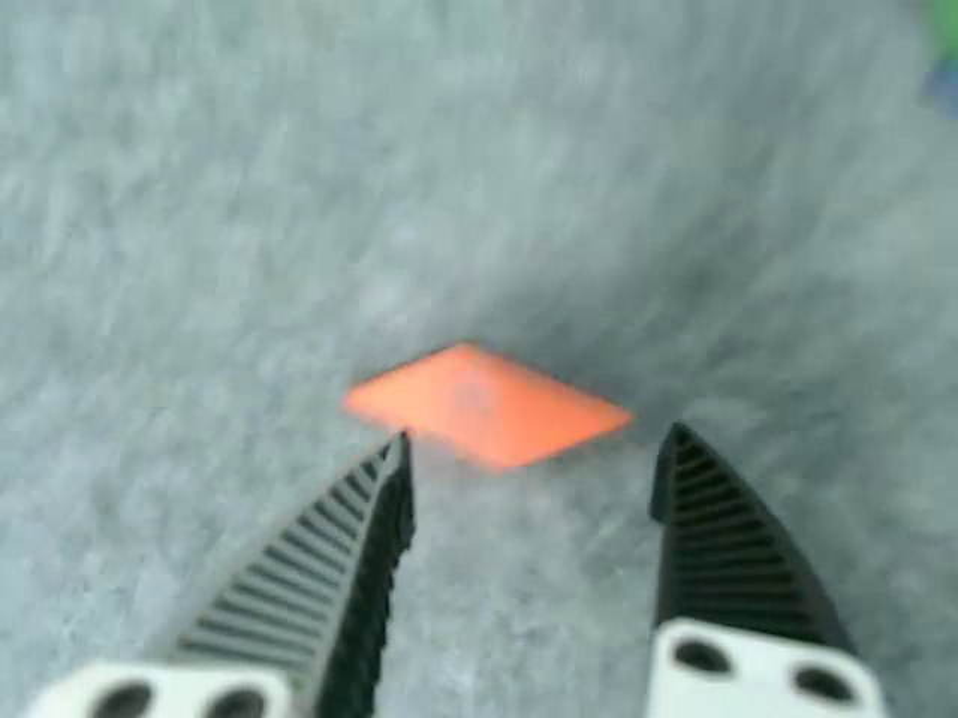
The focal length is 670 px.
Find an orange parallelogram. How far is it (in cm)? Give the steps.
Position in the image: (488, 404)
Endpoints: (467, 459), (508, 360)
Apparent size = √((508 - 467)² + (459 - 360)²) = 107 px
Real size ≈ 2.9 cm
Depth = focal length · real size / apparent size = 670 · 2.9 / 107 = 18.2 cm
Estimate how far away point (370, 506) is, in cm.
10.2
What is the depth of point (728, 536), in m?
0.095
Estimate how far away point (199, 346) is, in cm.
18.8
